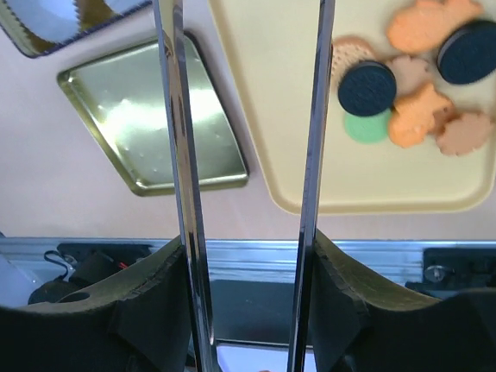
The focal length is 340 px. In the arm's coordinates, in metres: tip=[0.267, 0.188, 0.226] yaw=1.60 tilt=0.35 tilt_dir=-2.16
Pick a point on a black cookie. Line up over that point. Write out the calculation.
Black cookie: at (368, 85)
Spot straight below the gripper: (252, 233)
Offset right in the picture ≈ 0.039 m
Offset up in the picture ≈ 0.004 m
Picture right, in the arm's axes = (cos(yaw), sin(yaw)) = (cos(1.60), sin(1.60)) = (-0.029, 1.000)
Picture up, in the arm's axes = (-sin(yaw), cos(yaw)) = (-1.000, -0.029)
Move = offset right * picture right + offset up * picture up = 0.039 * (-0.029, 1.000) + 0.004 * (-1.000, -0.029) = (-0.005, 0.039) m
Goal = tip + move = (0.267, 0.188) + (-0.005, 0.039) = (0.262, 0.227) m
Length of the move = sqrt((-0.005)^2 + 0.039^2) = 0.039 m
Lined up before the move (within 0.02 m)? 0.039 >= 0.02, so no
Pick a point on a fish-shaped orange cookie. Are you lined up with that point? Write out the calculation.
Fish-shaped orange cookie: at (418, 28)
Spot straight below the gripper: (252, 233)
Offset right in the picture ≈ 0.067 m
Offset up in the picture ≈ 0.045 m
Picture right, in the arm's axes = (cos(yaw), sin(yaw)) = (cos(1.60), sin(1.60)) = (-0.029, 1.000)
Picture up, in the arm's axes = (-sin(yaw), cos(yaw)) = (-1.000, -0.029)
Move = offset right * picture right + offset up * picture up = 0.067 * (-0.029, 1.000) + 0.045 * (-1.000, -0.029) = (-0.047, 0.066) m
Goal = tip + move = (0.267, 0.188) + (-0.047, 0.066) = (0.220, 0.254) m
Length of the move = sqrt((-0.047)^2 + 0.066^2) = 0.081 m
Lined up (within 0.02 m)? 0.081 >= 0.02, so no
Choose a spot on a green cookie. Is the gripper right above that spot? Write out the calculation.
Green cookie: at (368, 129)
Spot straight below the gripper: (252, 233)
Offset right in the picture ≈ 0.047 m
Offset up in the picture ≈ -0.045 m, ignoring height (the point only appears above the landing spot because of the viewpoint)
Picture right, in the arm's axes = (cos(yaw), sin(yaw)) = (cos(1.60), sin(1.60)) = (-0.029, 1.000)
Picture up, in the arm's axes = (-sin(yaw), cos(yaw)) = (-1.000, -0.029)
Move = offset right * picture right + offset up * picture up = 0.047 * (-0.029, 1.000) + (-0.045) * (-1.000, -0.029) = (0.044, 0.048) m
Goal = tip + move = (0.267, 0.188) + (0.044, 0.048) = (0.311, 0.236) m
Length of the move = sqrt(0.044^2 + 0.048^2) = 0.065 m
Lined up (within 0.02 m)? 0.065 >= 0.02, so no
